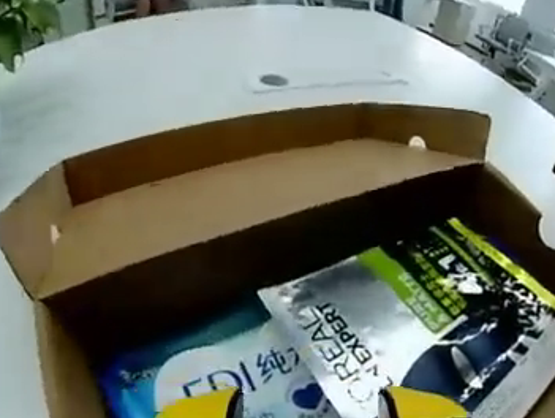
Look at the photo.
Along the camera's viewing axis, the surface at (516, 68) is three hundred twenty centimetres out.
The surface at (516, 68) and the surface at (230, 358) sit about four hundred sixty-nine centimetres from each other.
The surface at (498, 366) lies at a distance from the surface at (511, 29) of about four hundred eighty-six centimetres.
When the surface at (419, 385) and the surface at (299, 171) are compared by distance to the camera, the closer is the surface at (419, 385).
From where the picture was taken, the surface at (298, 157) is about twenty-nine centimetres away.
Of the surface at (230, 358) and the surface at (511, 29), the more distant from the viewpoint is the surface at (511, 29).
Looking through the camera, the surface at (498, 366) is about thirteen centimetres away.
